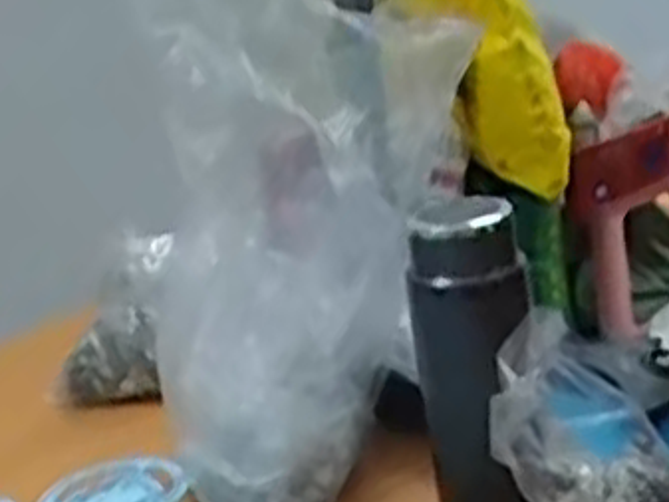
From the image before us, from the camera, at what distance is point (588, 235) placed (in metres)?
2.23

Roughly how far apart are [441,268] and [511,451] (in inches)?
4.42

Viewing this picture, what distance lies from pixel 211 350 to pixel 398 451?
174 mm

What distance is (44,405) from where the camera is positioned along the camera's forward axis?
1077mm

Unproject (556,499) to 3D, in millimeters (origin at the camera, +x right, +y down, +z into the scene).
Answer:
(128, 144, 707)

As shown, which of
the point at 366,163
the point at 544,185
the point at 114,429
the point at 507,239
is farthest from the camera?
the point at 544,185

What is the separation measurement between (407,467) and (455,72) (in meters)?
0.29

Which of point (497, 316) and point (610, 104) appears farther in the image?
point (610, 104)

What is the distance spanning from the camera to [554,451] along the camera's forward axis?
2.356 feet

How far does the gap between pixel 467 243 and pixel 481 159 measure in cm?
139.3

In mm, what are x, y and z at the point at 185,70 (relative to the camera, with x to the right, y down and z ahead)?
(-96, -117, 814)

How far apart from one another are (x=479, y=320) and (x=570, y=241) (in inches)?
60.64

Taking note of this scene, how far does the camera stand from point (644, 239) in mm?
2220

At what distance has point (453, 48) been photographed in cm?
82.4

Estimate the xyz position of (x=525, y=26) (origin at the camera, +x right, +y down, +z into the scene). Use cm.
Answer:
(31.5, -37.2, 203.0)

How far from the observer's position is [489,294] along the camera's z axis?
0.71m

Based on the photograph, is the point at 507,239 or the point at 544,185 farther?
the point at 544,185

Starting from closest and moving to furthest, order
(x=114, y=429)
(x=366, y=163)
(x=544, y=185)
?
(x=366, y=163), (x=114, y=429), (x=544, y=185)

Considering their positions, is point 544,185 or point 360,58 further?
point 544,185

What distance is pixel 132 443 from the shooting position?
1.06 metres

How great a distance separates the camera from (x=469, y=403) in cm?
73.8

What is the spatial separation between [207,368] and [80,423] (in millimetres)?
275

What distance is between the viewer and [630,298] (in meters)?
2.29
